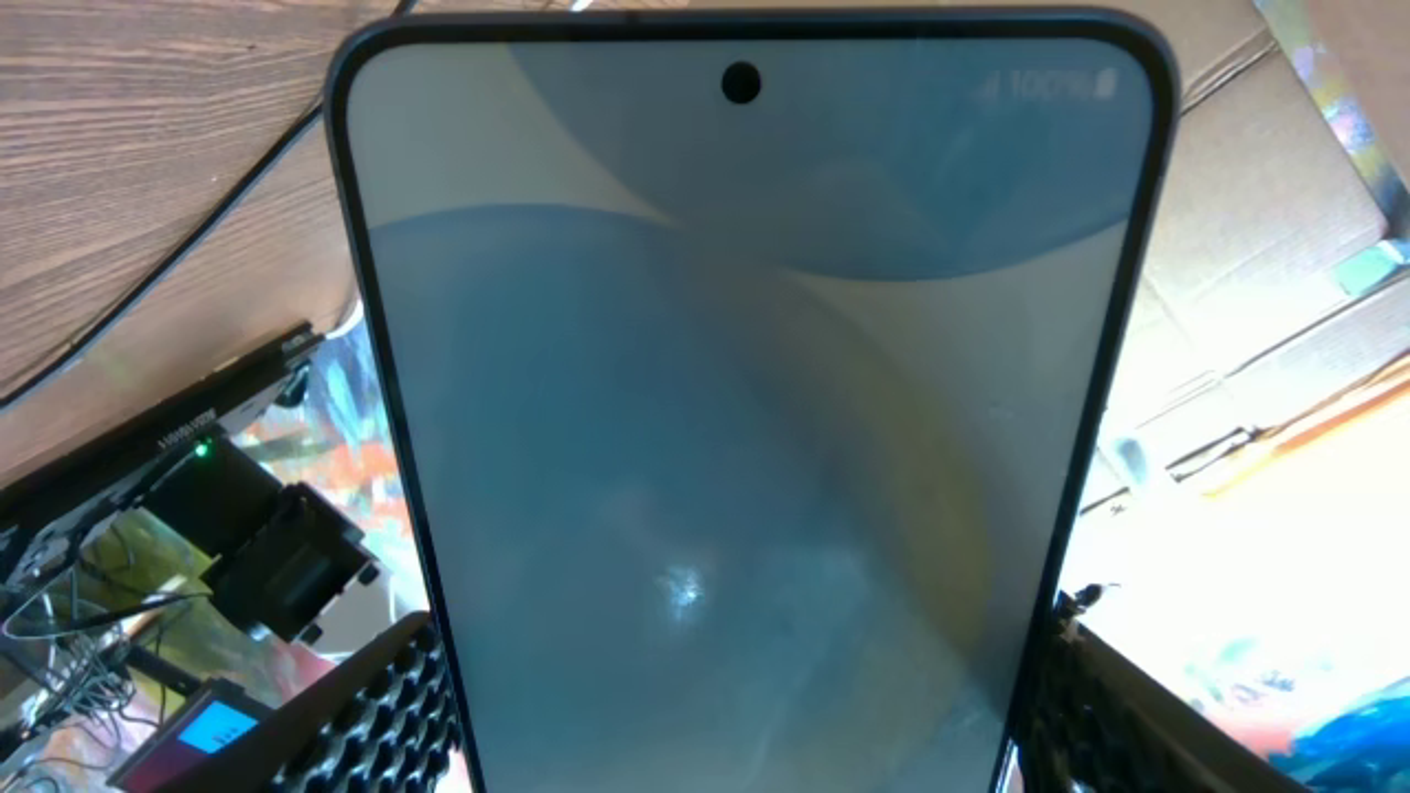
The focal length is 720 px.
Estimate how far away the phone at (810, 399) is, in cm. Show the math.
Actual span ≈ 7.3 cm
Opposite edges: (386, 399), (1104, 399)
Span in pixels = 1104 - 386 = 718 px
Distance = focal length * actual span / span in pixels = 720 * 7.3 / 718 = 7.3 cm
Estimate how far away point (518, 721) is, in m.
0.092
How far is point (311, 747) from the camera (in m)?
0.061
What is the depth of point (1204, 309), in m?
0.843
